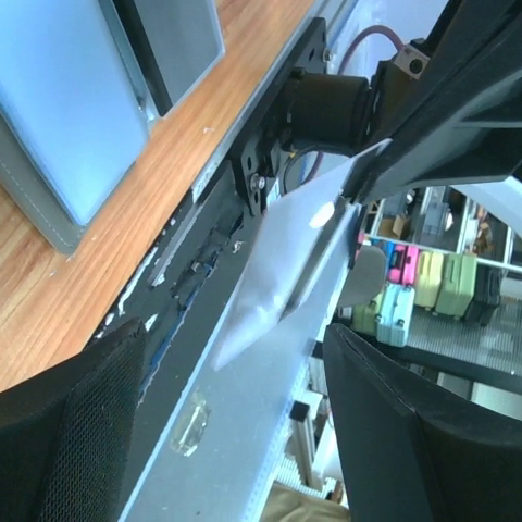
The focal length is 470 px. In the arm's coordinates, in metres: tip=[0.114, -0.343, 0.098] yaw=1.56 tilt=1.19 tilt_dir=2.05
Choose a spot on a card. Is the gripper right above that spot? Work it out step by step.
Card: at (281, 261)
Where the gripper would land: (23, 268)
Error right in the image ~ 0.016 m
Error up in the image ~ 0.017 m
Image right, in the arm's axes = (cos(yaw), sin(yaw)) = (cos(1.56), sin(1.56)) = (0.011, 1.000)
Image up, in the arm's axes = (-sin(yaw), cos(yaw)) = (-1.000, 0.011)
Move = error right * image right + error up * image up = 0.016 * (0.011, 1.000) + 0.017 * (-1.000, 0.011) = (-0.017, 0.016) m
Goal = tip + move = (0.114, -0.343) + (-0.017, 0.016) = (0.097, -0.327) m
Length of the move = sqrt((-0.017)**2 + 0.016**2) = 0.023 m
Lined up (within 0.02 m)? 0.023 >= 0.02, so no
